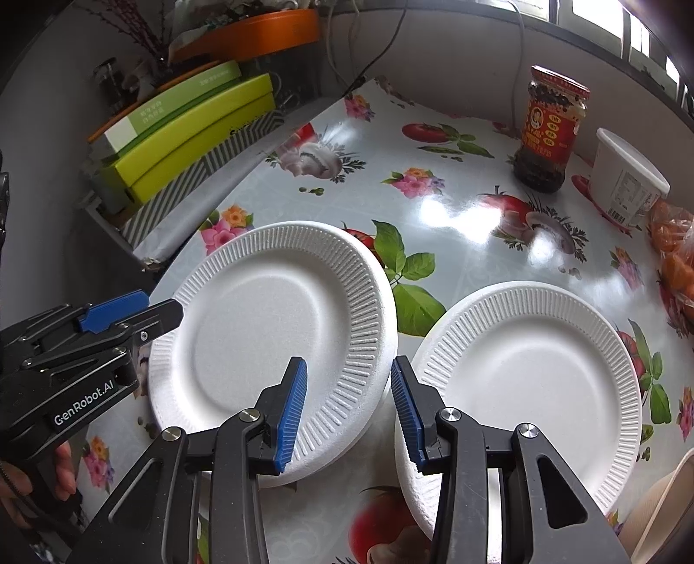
So how much further back is pixel (471, 208) than pixel (415, 303), then, in cm? Roughly is fine. Answer in JSON. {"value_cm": 4}
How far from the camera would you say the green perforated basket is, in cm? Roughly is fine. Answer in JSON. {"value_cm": null}
Could you estimate how far the red-labelled sauce jar is from the camera, in cm? Roughly is fine. Answer in JSON. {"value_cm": 17}
